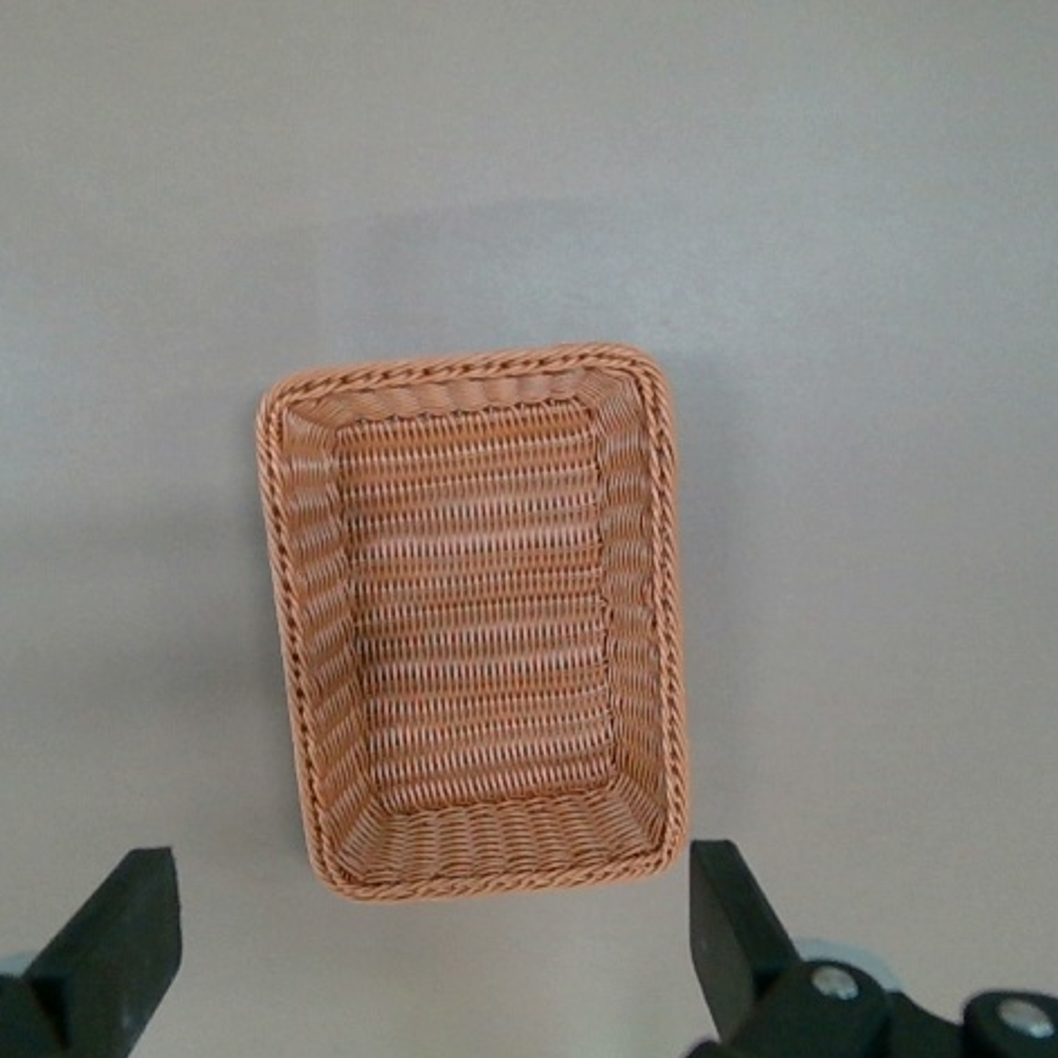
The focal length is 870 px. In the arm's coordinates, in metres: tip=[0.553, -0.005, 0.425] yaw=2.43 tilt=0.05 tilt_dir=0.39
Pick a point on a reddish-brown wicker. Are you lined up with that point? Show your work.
Reddish-brown wicker: at (470, 511)
Spot straight below the gripper: (483, 532)
Gap right in the image: about -0.008 m
Gap up in the image: about 0.014 m
Image right, in the arm's axes = (cos(yaw), sin(yaw)) = (cos(2.43), sin(2.43)) = (-0.757, 0.653)
Image up, in the arm's axes = (-sin(yaw), cos(yaw)) = (-0.653, -0.757)
Move = gap right * image right + gap up * image up = -0.008 * (-0.757, 0.653) + 0.014 * (-0.653, -0.757) = (-0.003, -0.016) m
Target = tip + move = (0.553, -0.005) + (-0.003, -0.016) = (0.550, -0.021) m
Length of the move = sqrt((-0.003)^2 + (-0.016)^2) = 0.016 m
Lined up (within 0.02 m)? 0.016 < 0.02, so yes
